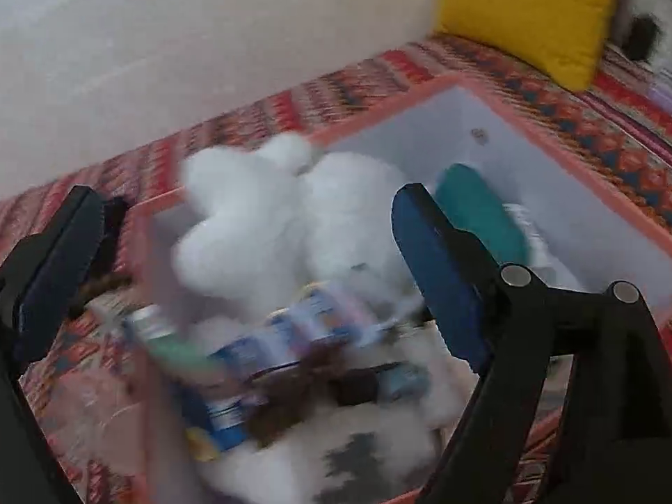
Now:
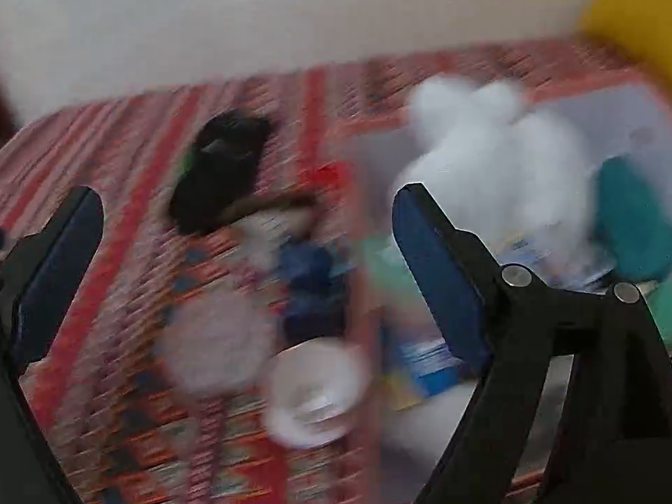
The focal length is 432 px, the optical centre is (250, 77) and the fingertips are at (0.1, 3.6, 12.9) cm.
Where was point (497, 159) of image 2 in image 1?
[269, 218]
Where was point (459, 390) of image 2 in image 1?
[250, 445]
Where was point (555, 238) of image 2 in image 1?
[356, 280]
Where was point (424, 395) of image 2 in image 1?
[220, 448]
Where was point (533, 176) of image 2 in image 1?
[322, 223]
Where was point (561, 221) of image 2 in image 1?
[364, 261]
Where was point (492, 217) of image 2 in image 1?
[273, 275]
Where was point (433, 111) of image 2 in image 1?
[204, 184]
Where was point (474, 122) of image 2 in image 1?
[249, 184]
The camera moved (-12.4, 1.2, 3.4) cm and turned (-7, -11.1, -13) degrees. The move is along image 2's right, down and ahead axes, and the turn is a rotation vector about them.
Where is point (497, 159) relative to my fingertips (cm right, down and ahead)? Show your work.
Match in image 1: (269, 218)
Lens distortion: too large to triangulate
Depth by eye: about 26.7 cm
Right of the camera: about 17.5 cm
Down from the camera: about 5.8 cm
From the fingertips = (right, down, depth) - fingertips = (17.5, 5.8, 26.7) - (0.1, 3.6, 12.9) = (17.4, 2.2, 13.8) cm
Between the fingers? no
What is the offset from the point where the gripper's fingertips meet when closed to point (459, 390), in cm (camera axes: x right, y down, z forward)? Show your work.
Match in image 1: (250, 445)
Lens distortion: too large to triangulate
Depth by eye: about 18.0 cm
Right of the camera: about 12.2 cm
Down from the camera: about 18.3 cm
From the fingertips = (right, down, depth) - fingertips = (12.2, 18.3, 18.0) - (0.1, 3.6, 12.9) = (12.1, 14.7, 5.1) cm
Between the fingers? no
